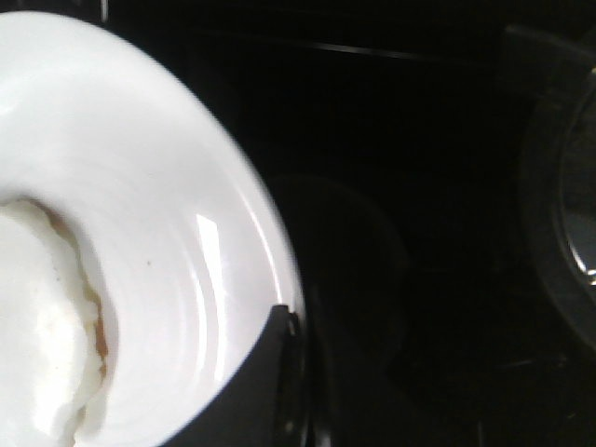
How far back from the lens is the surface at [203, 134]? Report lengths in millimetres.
Estimated at 123 mm.
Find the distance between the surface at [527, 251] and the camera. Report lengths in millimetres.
I'd estimate 180 mm.
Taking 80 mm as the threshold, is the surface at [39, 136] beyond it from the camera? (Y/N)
Y
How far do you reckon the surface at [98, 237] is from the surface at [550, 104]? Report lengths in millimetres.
Around 169 mm.
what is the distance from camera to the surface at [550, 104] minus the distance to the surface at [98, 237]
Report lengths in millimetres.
29 mm, approximately.
